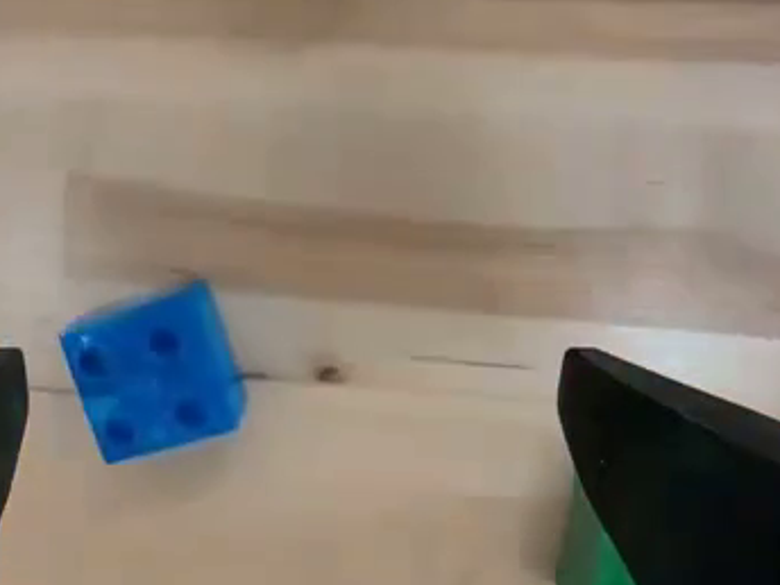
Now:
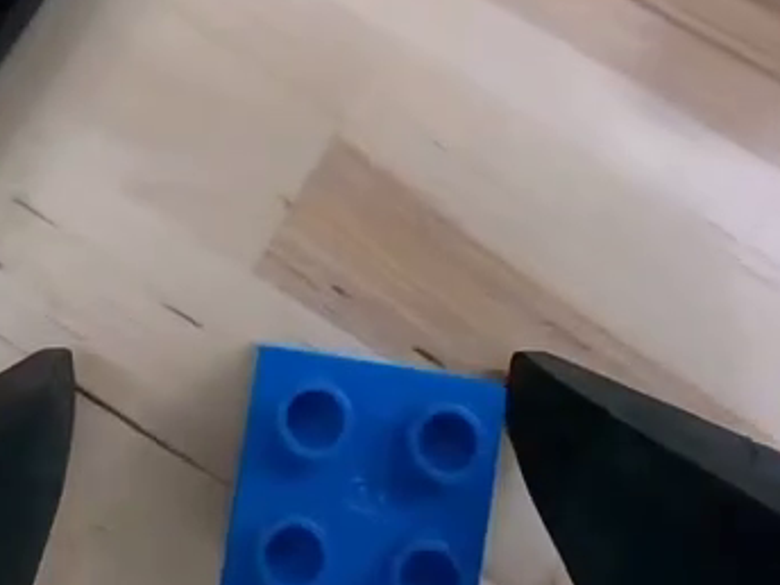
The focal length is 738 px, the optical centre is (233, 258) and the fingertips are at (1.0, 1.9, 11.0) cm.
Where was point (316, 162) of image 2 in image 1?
[63, 195]
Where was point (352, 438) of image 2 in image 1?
[117, 363]
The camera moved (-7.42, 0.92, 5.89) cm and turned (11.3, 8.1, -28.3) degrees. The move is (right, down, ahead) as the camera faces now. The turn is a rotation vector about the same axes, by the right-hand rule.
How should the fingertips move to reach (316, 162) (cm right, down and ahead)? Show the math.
Same point in image 1: (63, 195)
Lens distortion: small
With the camera's turn undone = (63, 195) rotated by (-11.3, -8.1, 28.3) degrees = (-28, 234)
Disparity in x = -28 - 316 = -344 px
Pixels from centre = -28 - 233 = -261 px
Depth = (focal length * move right - pixels from centre * move ahead) / disparity = (738 * (-7.42) - (-261) * 5.89) / (-344) = (-5475.96 - (-1537.29)) / (-344) = -3938.67 / (-344) = 11.4 cm
Right of the camera = (x - centre x) * depth / focal length = (316 - 233) * 11.4 / 738 = 1.3 cm
Down from the camera = (y - centre y) * depth / focal length = (162 - 258) * 11.4 / 738 = -1.5 cm
From the fingertips = (right, down, depth) - fingertips = (1.3, -1.5, 11.4) - (1.0, 1.9, 11.0) = (0.3, -3.4, 0.4) cm
Between the fingers? no
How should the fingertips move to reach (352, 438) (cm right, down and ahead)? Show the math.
Same point in image 1: (117, 363)
Lens distortion: small
With the camera's turn undone = (117, 363) rotated by (-11.3, -8.1, 28.3) degrees = (-73, 417)
Disparity in x = -73 - 352 = -425 px
Pixels from centre = -73 - 233 = -306 px
Depth = (focal length * move right - pixels from centre * move ahead) / disparity = (738 * (-7.42) - (-306) * 5.89) / (-425) = (-5475.96 - (-1802.34)) / (-425) = -3673.62 / (-425) = 8.6 cm
Right of the camera = (x - centre x) * depth / focal length = (352 - 233) * 8.6 / 738 = 1.4 cm
Down from the camera = (y - centre y) * depth / focal length = (438 - 258) * 8.6 / 738 = 2.1 cm
From the fingertips = (right, down, depth) - fingertips = (1.4, 2.1, 8.6) - (1.0, 1.9, 11.0) = (0.4, 0.2, -2.4) cm
Between the fingers? yes
